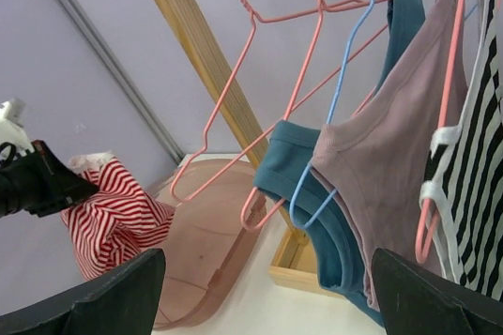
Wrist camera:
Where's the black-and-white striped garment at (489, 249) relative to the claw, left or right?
Right.

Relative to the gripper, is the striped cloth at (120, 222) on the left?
Yes.

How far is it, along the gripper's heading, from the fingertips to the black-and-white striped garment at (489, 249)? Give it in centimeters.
16.0 centimeters.

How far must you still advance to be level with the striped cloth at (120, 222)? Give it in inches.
9.5 inches.

